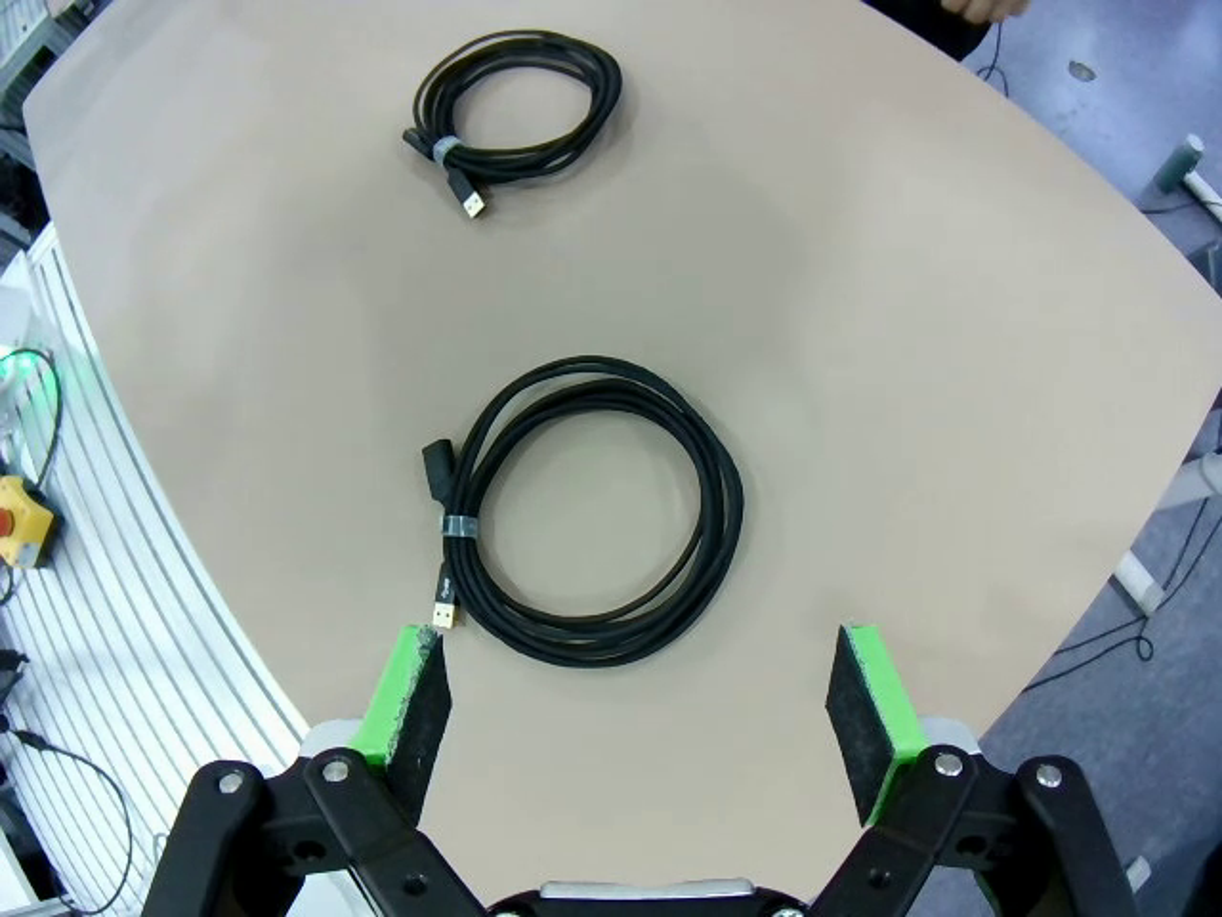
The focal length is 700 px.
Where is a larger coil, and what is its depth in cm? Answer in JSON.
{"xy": [724, 512], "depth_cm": 34.0}
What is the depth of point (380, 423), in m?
0.388
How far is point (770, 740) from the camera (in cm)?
32.4
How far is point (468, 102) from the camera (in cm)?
42.7
